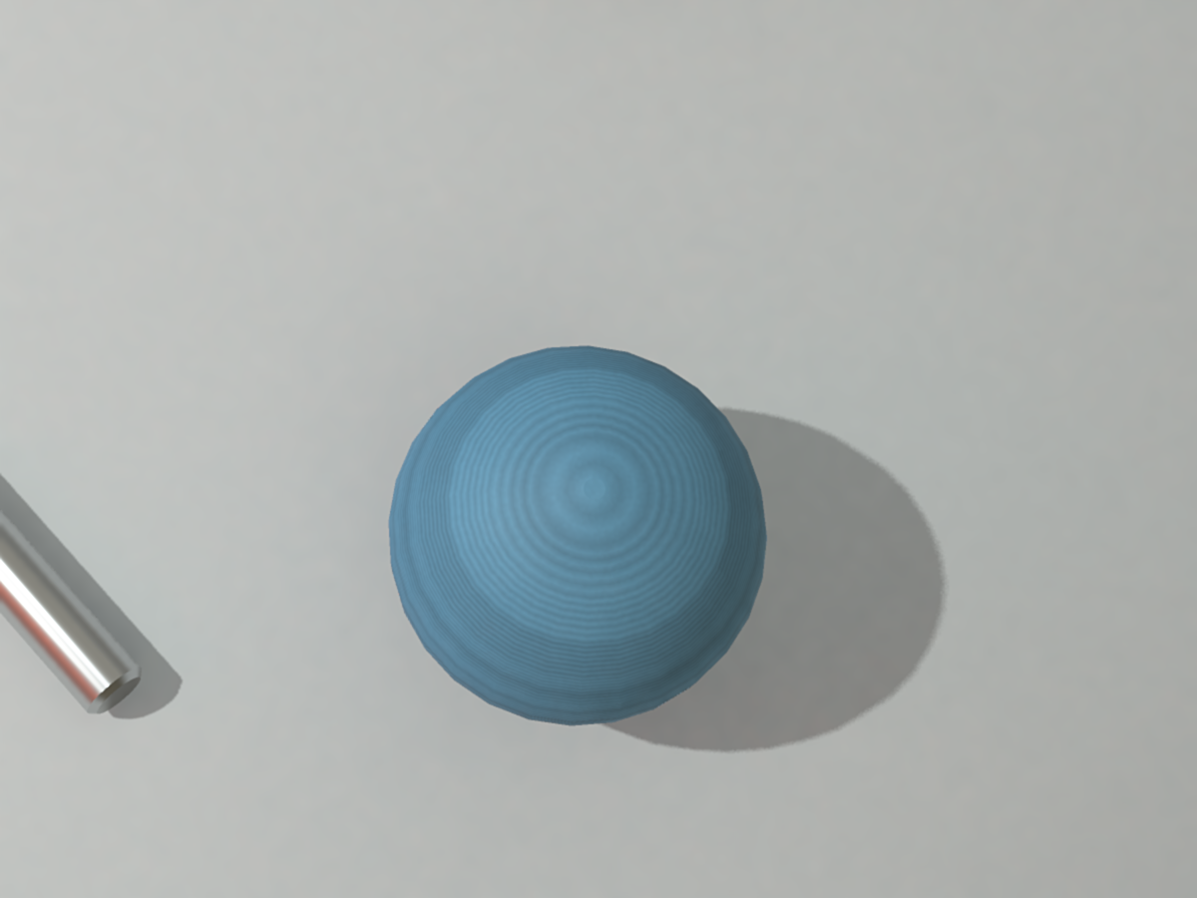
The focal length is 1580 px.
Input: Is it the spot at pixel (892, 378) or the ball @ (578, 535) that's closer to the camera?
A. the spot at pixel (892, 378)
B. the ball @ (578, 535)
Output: B
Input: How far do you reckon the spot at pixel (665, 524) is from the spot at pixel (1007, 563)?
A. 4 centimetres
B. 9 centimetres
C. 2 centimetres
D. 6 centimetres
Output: B
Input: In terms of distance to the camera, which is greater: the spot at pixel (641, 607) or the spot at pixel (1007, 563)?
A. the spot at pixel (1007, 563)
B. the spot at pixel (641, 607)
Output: A
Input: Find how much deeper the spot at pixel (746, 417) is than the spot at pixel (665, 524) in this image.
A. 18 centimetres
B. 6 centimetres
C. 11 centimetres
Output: B
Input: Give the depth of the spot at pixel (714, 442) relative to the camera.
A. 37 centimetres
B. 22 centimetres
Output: B
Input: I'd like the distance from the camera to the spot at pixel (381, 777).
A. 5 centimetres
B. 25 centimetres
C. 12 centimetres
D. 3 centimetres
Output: B
